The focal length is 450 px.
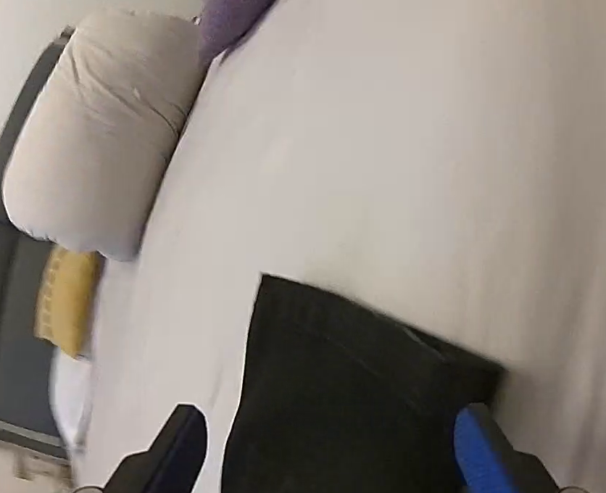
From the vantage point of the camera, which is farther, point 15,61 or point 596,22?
point 15,61

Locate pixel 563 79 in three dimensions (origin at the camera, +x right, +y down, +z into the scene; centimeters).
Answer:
(10.6, -7.2, 15.3)

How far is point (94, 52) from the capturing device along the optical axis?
0.91 metres

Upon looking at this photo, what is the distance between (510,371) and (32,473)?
2.46 m

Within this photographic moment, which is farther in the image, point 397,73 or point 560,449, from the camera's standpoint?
point 397,73

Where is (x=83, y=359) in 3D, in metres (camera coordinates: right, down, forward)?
(-0.787, 0.385, 1.416)

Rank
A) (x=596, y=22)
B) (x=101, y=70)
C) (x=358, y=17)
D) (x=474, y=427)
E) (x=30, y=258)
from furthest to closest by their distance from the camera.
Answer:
(x=30, y=258), (x=101, y=70), (x=358, y=17), (x=596, y=22), (x=474, y=427)

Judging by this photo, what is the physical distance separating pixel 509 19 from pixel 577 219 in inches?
4.83

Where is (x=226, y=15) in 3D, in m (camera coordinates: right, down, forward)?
(-0.131, -0.389, 0.670)

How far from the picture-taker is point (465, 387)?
0.14m

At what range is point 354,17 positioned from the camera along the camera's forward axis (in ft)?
1.18

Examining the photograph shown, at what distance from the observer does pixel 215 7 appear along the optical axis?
66.0 cm

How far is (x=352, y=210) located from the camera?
26.1cm

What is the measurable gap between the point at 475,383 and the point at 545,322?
3.2 cm

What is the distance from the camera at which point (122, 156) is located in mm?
944

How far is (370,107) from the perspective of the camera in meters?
0.28

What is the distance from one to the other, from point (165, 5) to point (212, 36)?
197.2 cm

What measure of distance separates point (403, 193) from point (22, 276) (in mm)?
1994

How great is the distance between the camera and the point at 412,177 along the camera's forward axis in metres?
0.22

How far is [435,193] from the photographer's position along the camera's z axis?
7.98 inches

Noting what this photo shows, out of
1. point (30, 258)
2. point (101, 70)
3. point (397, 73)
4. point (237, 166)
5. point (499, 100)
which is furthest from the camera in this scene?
point (30, 258)

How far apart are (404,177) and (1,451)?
2415 millimetres

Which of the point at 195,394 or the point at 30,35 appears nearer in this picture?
the point at 195,394
